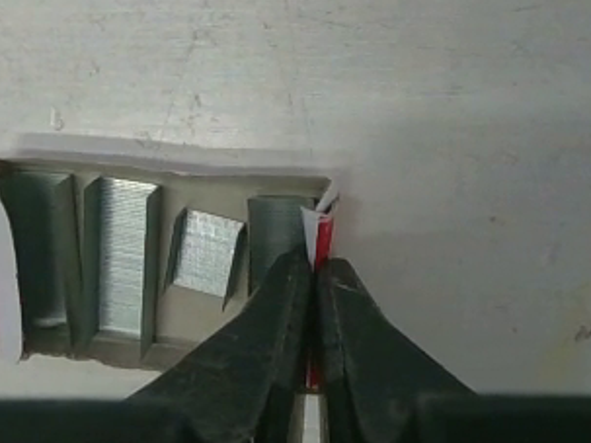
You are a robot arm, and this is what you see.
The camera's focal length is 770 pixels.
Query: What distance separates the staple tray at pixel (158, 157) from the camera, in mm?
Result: Around 148 mm
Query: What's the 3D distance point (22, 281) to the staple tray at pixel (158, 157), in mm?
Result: Around 36 mm
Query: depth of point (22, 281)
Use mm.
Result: Around 151 mm
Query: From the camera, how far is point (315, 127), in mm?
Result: Around 141 mm
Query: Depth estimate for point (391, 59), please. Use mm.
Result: Around 134 mm
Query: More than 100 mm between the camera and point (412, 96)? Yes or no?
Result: Yes
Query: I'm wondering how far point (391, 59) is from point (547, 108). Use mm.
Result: Around 29 mm
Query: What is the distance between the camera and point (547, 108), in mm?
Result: Around 132 mm
